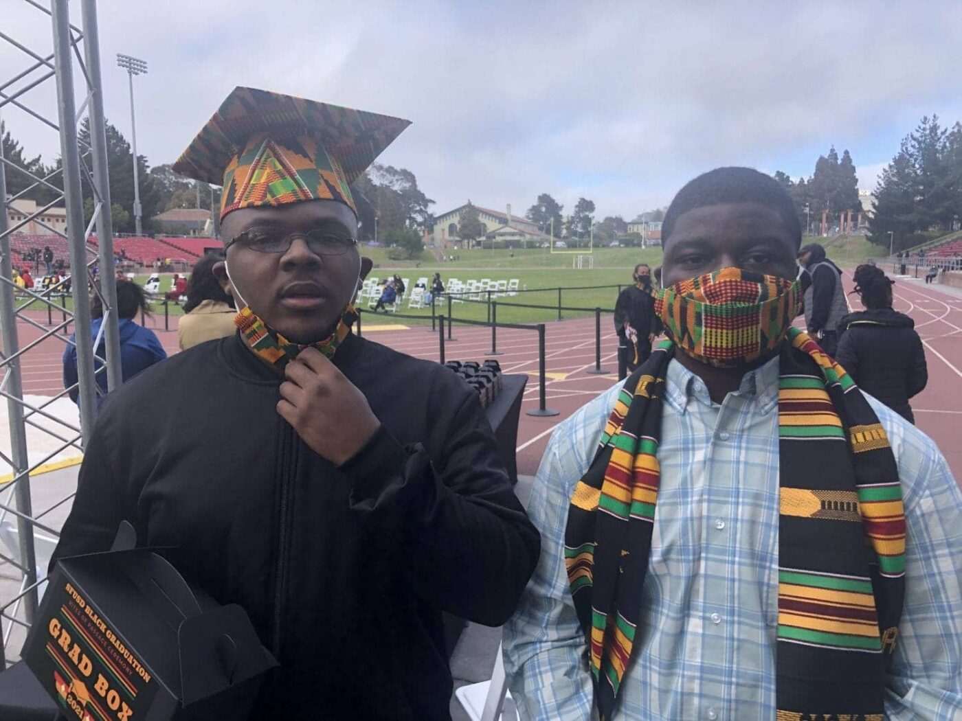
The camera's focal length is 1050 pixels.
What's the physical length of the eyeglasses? My estimate is 141 mm.
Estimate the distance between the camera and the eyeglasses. 1108 mm, roughly.
